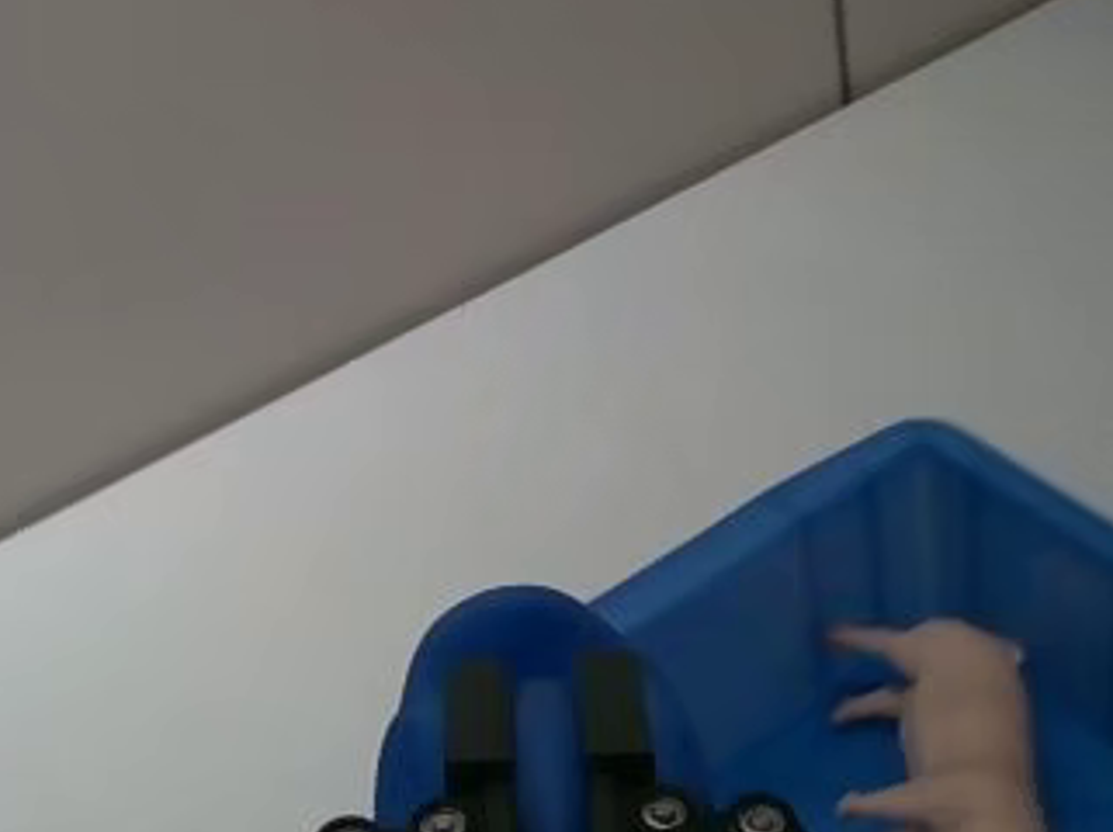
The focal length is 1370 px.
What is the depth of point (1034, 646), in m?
0.35
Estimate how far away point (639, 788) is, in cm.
15.2
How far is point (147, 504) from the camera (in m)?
0.51
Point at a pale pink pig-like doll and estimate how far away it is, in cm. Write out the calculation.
Location: (965, 806)
Edges: (840, 809), (1036, 783)
Apparent size = √((1036 - 840)² + (809 - 783)²) = 198 px
True size ≈ 4.6 cm
Distance from the camera = focal length × true size / apparent size = 1370 × 4.6 / 198 = 31.8 cm
